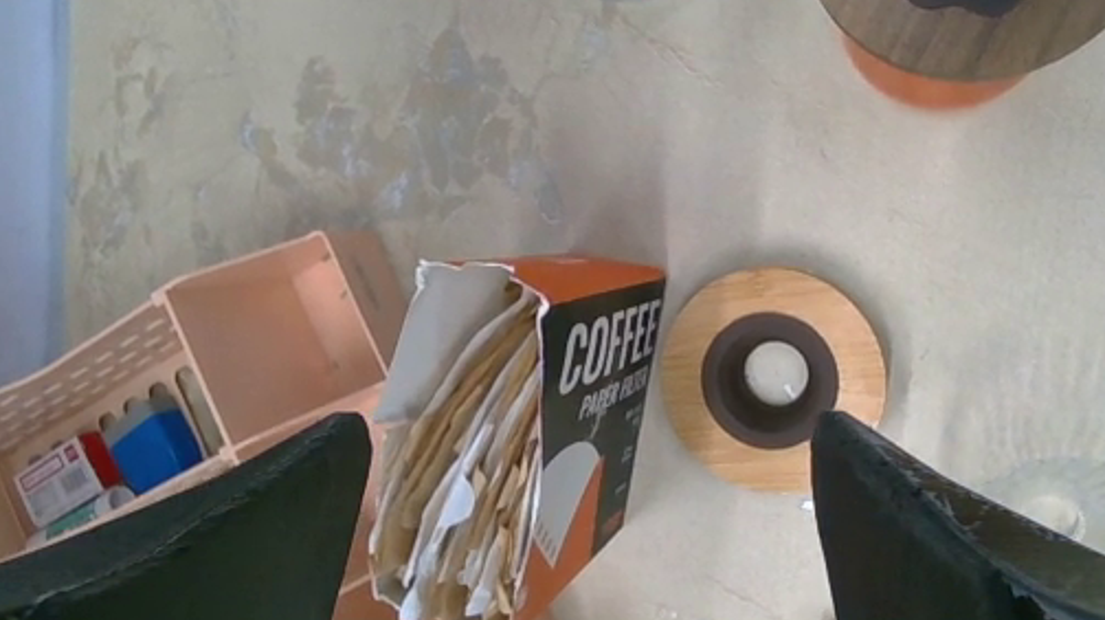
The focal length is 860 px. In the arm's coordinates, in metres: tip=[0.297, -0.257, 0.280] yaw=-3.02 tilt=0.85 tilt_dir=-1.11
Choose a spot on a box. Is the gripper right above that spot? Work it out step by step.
Box: pixel (603, 306)
Where the gripper would land: (804, 326)
Offset right in the picture ≈ -0.068 m
Offset up in the picture ≈ 0.011 m
Picture right, in the arm's axes = (cos(yaw), sin(yaw)) = (cos(-3.02), sin(-3.02)) = (-0.993, -0.121)
Picture up, in the arm's axes = (-sin(yaw), cos(yaw)) = (0.121, -0.993)
Move = offset right * picture right + offset up * picture up = -0.068 * (-0.993, -0.121) + 0.011 * (0.121, -0.993) = (0.069, -0.003) m
Goal = tip + move = (0.297, -0.257) + (0.069, -0.003) = (0.366, -0.260) m
Distance to move = sqrt(0.069^2 + (-0.003)^2) = 0.069 m
Lined up (within 0.02 m)? 0.069 >= 0.02, so no
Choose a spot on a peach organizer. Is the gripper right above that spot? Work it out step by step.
Peach organizer: pixel (269, 339)
Where the gripper would land: (804, 326)
Offset right in the picture ≈ -0.273 m
Offset up in the picture ≈ -0.013 m
Picture right, in the arm's axes = (cos(yaw), sin(yaw)) = (cos(-3.02), sin(-3.02)) = (-0.993, -0.121)
Picture up, in the arm's axes = (-sin(yaw), cos(yaw)) = (0.121, -0.993)
Move = offset right * picture right + offset up * picture up = -0.273 * (-0.993, -0.121) + (-0.013) * (0.121, -0.993) = (0.270, 0.046) m
Goal = tip + move = (0.297, -0.257) + (0.270, 0.046) = (0.567, -0.211) m
Distance to move = sqrt(0.270^2 + 0.046^2) = 0.274 m
Lined up (within 0.02 m)? 0.274 >= 0.02, so no
